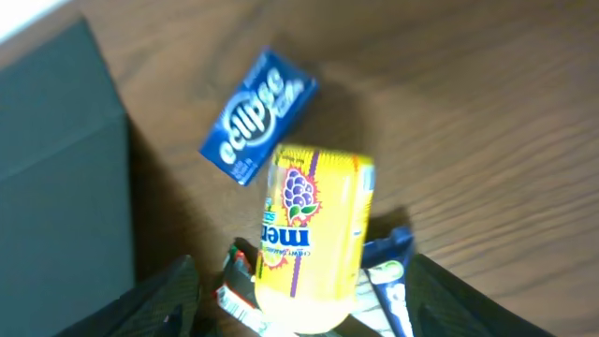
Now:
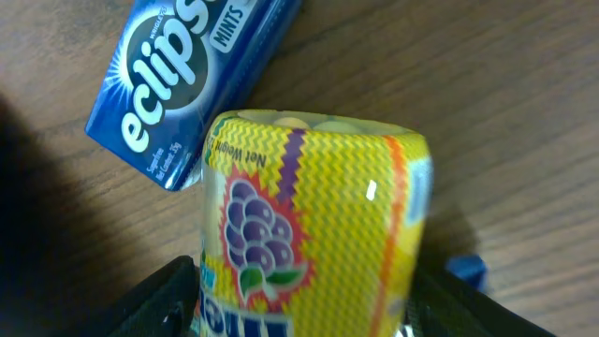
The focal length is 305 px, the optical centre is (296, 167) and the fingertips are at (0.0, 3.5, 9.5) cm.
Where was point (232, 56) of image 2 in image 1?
[283, 119]
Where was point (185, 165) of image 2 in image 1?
[252, 171]
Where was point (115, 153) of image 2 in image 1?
[215, 163]
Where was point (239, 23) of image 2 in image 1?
[288, 104]
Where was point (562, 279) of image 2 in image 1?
[457, 247]
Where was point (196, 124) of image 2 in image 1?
[261, 150]
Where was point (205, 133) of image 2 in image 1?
[265, 155]
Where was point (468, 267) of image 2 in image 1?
[404, 236]
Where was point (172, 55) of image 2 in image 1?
[254, 117]
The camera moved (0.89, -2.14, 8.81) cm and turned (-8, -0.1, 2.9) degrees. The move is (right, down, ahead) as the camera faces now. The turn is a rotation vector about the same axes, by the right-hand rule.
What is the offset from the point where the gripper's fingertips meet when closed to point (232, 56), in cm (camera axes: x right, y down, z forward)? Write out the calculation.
Match in image 1: (283, 119)
Lens distortion: small
With the camera's turn undone = (283, 119) rotated by (8, 0.1, -2.9) degrees = (280, 75)
Shift in x = 280 - 232 = 48 px
Pixels from centre = 280 - 296 = -16 px
Depth = (focal length * move right - pixels from centre * move ahead) / shift = (305 * 0.89 - (-16) * 8.81) / 48 = (271.45 - (-140.96)) / 48 = 412.41 / 48 = 8.6 cm
Right of the camera = (x - centre x) * depth / focal length = (232 - 296) * 8.6 / 305 = -1.8 cm
Down from the camera = (y - centre y) * depth / focal length = (56 - 167) * 8.6 / 305 = -3.1 cm
Offset = (right, down, depth) - fingertips = (-1.8, -3.1, 8.6) - (0.0, 3.5, 9.5) = (-1.8, -6.6, -0.9) cm
Between the fingers? no
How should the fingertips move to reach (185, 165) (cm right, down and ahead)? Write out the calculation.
Match in image 1: (252, 171)
Lens distortion: small
With the camera's turn undone = (252, 171) rotated by (8, 0.1, -2.9) degrees = (251, 130)
Shift in x = 251 - 185 = 66 px
Pixels from centre = 251 - 296 = -45 px
Depth = (focal length * move right - pixels from centre * move ahead) / shift = (305 * 0.89 - (-45) * 8.81) / 66 = (271.45 - (-396.45)) / 66 = 667.9 / 66 = 10.1 cm
Right of the camera = (x - centre x) * depth / focal length = (185 - 296) * 10.1 / 305 = -3.7 cm
Down from the camera = (y - centre y) * depth / focal length = (165 - 167) * 10.1 / 305 = -0.1 cm
Offset = (right, down, depth) - fingertips = (-3.7, -0.1, 10.1) - (0.0, 3.5, 9.5) = (-3.7, -3.6, 0.6) cm
Between the fingers? no
